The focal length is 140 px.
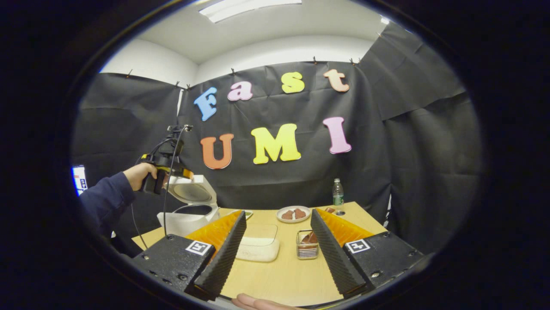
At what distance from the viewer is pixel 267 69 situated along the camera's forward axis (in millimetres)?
1022

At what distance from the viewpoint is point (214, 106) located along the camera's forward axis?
104.7 cm

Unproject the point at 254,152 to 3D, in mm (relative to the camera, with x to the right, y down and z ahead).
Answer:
(-169, -47, 1039)

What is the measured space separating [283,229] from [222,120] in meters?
1.003

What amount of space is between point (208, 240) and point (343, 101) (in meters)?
1.157

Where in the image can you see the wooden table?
(279, 275)

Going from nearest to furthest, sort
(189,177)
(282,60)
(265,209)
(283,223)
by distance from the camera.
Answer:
(189,177), (283,223), (265,209), (282,60)

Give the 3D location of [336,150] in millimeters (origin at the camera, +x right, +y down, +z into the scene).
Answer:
(416, -60, 895)

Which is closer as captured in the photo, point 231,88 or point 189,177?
point 189,177

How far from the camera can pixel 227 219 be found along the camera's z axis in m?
0.124

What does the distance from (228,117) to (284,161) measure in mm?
611

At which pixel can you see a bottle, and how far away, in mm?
[338,195], 654 mm

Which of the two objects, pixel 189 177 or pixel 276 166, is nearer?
pixel 189 177

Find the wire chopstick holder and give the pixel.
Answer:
[306, 248]

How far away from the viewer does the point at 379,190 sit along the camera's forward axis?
2.659ft

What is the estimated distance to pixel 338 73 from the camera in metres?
0.930

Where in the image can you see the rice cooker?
(189, 213)

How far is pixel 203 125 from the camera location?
103.6 cm

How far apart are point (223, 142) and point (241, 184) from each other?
0.399m

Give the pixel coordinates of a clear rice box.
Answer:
[260,248]

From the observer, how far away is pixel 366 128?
0.856 metres

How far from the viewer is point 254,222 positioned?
2.245 ft
